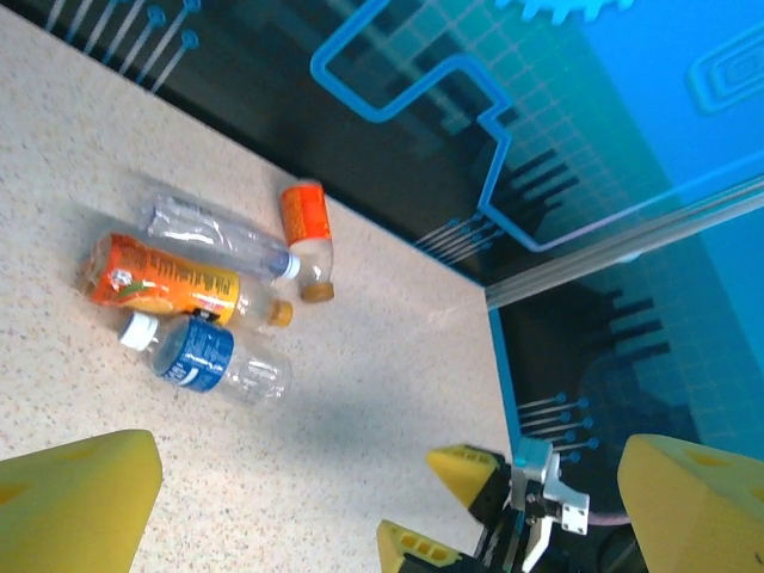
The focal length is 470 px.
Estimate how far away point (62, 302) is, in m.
0.396
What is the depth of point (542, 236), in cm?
89.0
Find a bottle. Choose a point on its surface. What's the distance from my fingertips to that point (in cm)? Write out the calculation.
Where the fingertips would meet: pixel (388, 456), depth ≈ 9.3 cm
Bottle: pixel (192, 352), depth ≈ 40.3 cm
Ahead = object depth − fingertip depth = 40.3 − 9.3 = 31.0 cm
Right of the fingertips ≈ -16.6 cm
Down from the fingertips ≈ 2.4 cm
Total distance = √(ahead² + right² + down²) = √(31.0² + (-16.6)² + 2.4²) = 35.2 cm
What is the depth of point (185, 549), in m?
0.397
